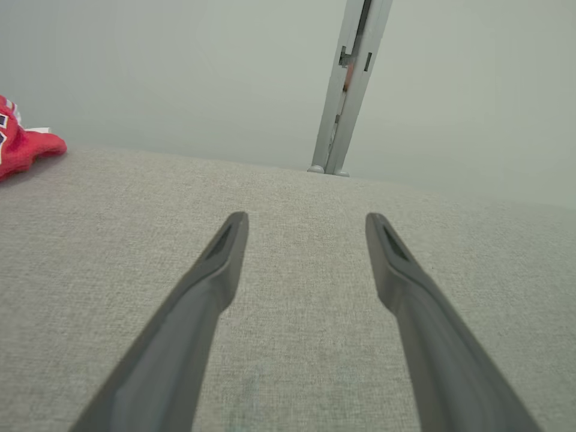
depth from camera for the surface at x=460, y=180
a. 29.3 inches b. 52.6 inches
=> a
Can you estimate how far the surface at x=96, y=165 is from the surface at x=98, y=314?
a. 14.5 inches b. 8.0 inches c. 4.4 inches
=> b
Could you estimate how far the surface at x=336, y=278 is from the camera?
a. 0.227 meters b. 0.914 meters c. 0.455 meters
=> a
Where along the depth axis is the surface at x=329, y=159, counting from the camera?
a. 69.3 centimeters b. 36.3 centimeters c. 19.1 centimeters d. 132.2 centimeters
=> a
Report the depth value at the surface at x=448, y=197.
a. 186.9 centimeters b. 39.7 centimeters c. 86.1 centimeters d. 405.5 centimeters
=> b
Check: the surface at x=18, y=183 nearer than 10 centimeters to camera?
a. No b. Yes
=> a
